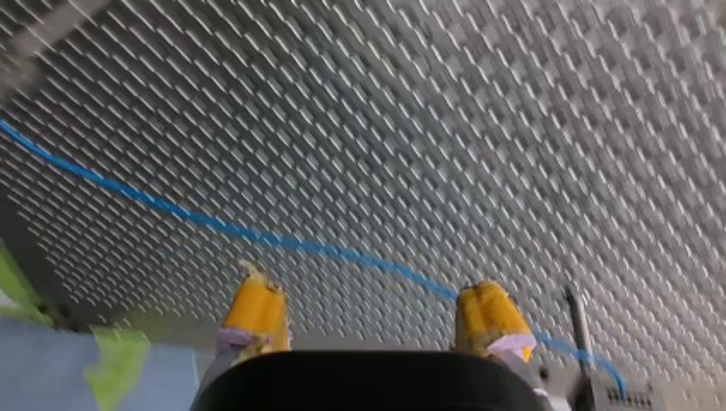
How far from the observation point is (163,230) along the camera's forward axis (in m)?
0.475

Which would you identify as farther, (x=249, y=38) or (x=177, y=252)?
(x=177, y=252)

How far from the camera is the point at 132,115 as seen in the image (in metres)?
0.393

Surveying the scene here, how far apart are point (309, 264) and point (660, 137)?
11.70 inches

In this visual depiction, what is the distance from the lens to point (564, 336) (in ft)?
1.601

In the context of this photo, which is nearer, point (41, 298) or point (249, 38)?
point (249, 38)

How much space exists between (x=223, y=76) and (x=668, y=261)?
0.366m

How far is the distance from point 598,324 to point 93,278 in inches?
19.81

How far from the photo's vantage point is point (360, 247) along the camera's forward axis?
45.2 centimetres

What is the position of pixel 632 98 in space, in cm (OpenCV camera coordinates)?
(16.8, -7.6, 32.6)

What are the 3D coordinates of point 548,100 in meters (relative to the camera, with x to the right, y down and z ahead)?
(0.119, -0.078, 0.335)

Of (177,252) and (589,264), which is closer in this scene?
(589,264)

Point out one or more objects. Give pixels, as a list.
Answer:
- cable [283,245]

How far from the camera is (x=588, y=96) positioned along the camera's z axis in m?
0.329

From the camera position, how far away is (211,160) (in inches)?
16.19

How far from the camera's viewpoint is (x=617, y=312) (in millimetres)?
455

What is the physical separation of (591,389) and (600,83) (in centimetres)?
19.8

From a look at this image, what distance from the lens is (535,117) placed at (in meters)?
0.345
